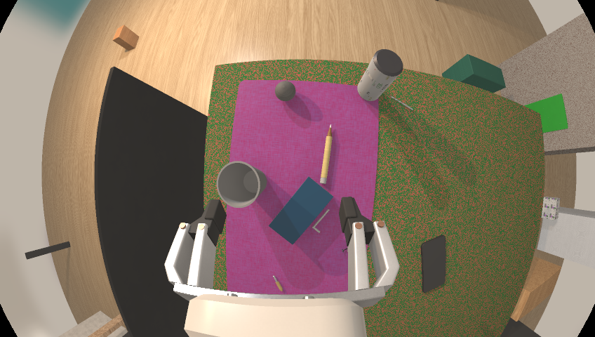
From the ball at (x=285, y=90), how far is the cup at (x=240, y=184)? Roughly is fine. Use a full sentence.
The straight-line distance between the ball at (x=285, y=90) and the cup at (x=240, y=184) is 8 in.
Estimate how far from the lens the marker at (x=326, y=156) is. Roughly is fine. Use a full sentence.
The distance from the camera to the marker at (x=326, y=156) comes out to 16 in.
Checking: how far is the plug at (x=278, y=283) from my camera right now? Roughly is fine. Use a full sentence.
The image puts the plug at (x=278, y=283) at a depth of 16 in.
How far off is the ball at (x=285, y=90) from whoever took this picture? Roughly is fine. Use a full sentence.
The range from the camera to the ball at (x=285, y=90) is 15 in.
How far is it from the plug at (x=278, y=283) over to the block at (x=301, y=210)? Roughly is fine. Reply in plain English.
Straight-line distance, the plug at (x=278, y=283) to the block at (x=301, y=210): 7 in.
